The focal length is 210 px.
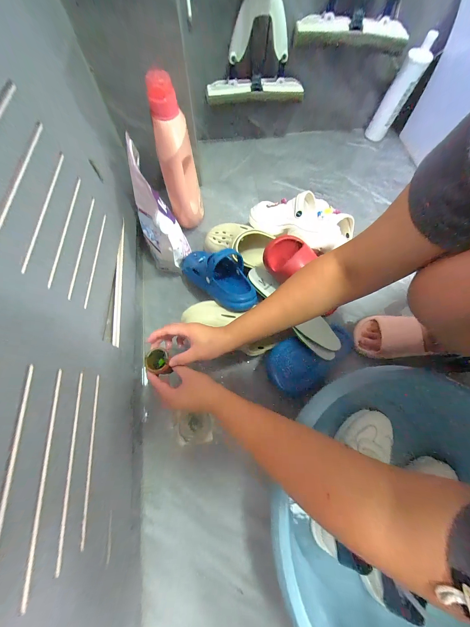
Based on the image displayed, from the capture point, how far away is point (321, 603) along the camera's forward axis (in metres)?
0.344

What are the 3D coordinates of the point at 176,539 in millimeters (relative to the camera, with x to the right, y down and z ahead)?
(-120, 461, 438)

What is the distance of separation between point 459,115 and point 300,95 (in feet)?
1.936

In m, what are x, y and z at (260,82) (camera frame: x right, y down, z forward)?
(0.081, -0.733, 0.680)

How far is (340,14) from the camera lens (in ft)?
1.958

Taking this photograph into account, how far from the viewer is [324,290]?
1.098 feet

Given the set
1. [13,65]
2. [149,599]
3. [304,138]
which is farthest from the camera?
[304,138]

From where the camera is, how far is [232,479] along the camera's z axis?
0.475m

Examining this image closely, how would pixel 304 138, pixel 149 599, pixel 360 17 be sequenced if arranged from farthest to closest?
pixel 304 138
pixel 360 17
pixel 149 599

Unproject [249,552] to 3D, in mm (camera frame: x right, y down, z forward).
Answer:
(28, 479, 429)

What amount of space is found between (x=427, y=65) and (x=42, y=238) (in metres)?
1.268

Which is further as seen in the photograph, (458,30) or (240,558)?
(458,30)

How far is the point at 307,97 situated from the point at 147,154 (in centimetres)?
63.4

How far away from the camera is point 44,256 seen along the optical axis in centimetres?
49.9

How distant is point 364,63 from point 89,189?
0.986 m

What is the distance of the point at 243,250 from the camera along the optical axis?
1.994 ft

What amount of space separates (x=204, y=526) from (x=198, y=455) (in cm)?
13.1

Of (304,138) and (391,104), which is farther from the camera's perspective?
(304,138)

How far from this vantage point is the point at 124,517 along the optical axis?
0.432 m

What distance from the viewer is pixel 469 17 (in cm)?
61.8

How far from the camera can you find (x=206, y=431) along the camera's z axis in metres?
0.501

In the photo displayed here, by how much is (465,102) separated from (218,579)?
1.556m

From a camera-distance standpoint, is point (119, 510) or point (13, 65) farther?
point (119, 510)
